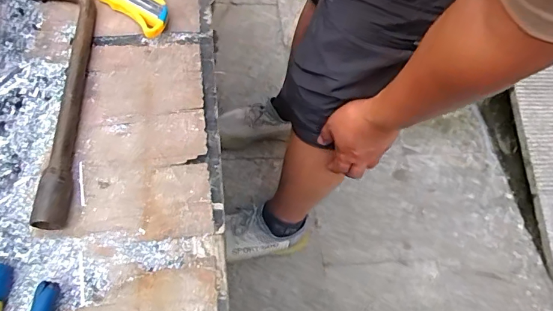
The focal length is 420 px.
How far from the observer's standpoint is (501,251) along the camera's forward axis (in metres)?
1.177

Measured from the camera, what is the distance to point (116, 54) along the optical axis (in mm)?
381

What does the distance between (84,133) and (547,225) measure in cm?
119.9

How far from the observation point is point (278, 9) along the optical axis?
140.1cm

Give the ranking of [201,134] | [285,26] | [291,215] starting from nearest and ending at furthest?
[201,134] < [291,215] < [285,26]

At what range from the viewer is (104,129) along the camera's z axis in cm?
34.9

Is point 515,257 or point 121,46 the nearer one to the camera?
point 121,46

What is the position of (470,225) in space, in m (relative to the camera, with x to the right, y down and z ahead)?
(0.505, 0.182, 1.188)

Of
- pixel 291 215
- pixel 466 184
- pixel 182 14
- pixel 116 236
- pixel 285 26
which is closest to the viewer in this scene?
pixel 116 236

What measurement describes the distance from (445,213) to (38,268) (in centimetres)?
108.2

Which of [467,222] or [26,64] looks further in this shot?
[467,222]

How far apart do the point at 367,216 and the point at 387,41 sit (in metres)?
0.674

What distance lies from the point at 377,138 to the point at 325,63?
12.2 cm

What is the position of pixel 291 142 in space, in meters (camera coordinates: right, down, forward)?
(0.024, -0.024, 0.771)

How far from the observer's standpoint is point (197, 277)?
30.5 cm

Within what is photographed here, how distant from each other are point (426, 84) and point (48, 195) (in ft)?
1.106

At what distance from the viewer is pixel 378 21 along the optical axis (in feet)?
1.666

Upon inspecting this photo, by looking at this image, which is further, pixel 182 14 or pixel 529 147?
pixel 529 147

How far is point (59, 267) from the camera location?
30.2 cm

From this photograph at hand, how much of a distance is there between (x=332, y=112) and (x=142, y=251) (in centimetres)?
38.2

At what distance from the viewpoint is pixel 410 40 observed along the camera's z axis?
52.3 centimetres

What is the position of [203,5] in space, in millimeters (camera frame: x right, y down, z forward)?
(-77, -158, 428)

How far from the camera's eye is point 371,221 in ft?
3.684
